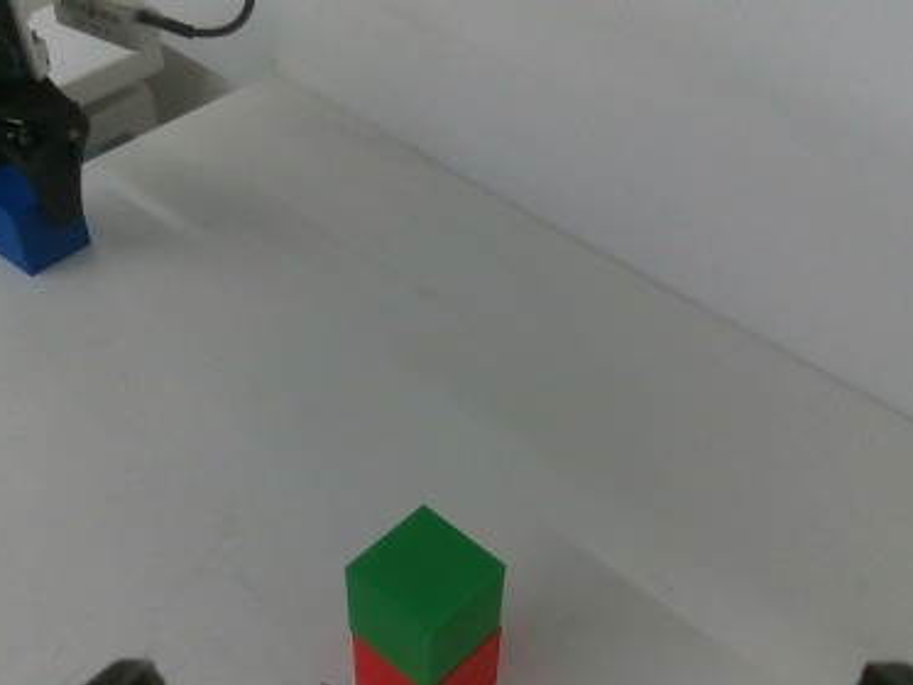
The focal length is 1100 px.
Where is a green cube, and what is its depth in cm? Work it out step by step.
Location: (427, 576)
Endpoints: (369, 548), (482, 643)
Apparent span = sqrt((482 - 369)**2 + (643 - 548)**2) = 148 px
True span ~ 6.9 cm
Distance = focal length * true span / apparent span = 1100 * 6.9 / 148 = 51.3 cm
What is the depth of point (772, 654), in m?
0.576
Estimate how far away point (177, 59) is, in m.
1.032
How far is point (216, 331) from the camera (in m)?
0.729
